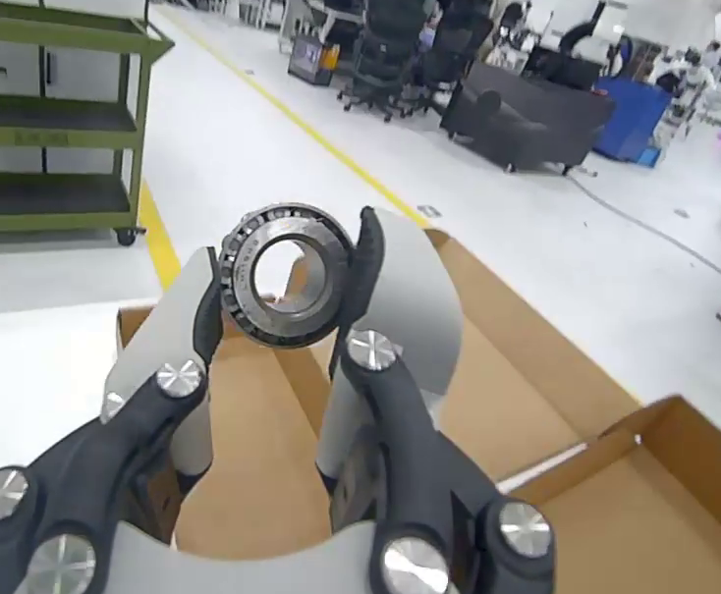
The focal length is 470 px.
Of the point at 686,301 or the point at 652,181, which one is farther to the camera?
the point at 652,181

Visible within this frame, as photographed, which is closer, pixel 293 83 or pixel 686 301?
pixel 686 301

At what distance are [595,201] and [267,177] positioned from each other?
2.582 m

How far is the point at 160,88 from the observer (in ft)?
10.241

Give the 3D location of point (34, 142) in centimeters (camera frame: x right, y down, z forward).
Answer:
(-102.4, -48.2, 127.2)

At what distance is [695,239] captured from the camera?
12.302 feet

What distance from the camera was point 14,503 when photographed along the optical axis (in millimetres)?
65

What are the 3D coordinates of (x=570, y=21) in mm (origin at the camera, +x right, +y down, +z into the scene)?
(1562, -2052, 3595)

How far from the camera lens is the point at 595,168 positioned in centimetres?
455.2

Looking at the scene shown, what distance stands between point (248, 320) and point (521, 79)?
13.037ft

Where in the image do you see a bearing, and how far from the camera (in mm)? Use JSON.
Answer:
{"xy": [239, 284], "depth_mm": 124}

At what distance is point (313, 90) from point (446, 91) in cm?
119.2

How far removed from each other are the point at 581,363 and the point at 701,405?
1872mm

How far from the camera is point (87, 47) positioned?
3.783ft

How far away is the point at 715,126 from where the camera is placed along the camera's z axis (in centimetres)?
596.3

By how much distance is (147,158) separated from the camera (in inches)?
87.85

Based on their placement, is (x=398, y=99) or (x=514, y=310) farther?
(x=398, y=99)

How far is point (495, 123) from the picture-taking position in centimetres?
371.4
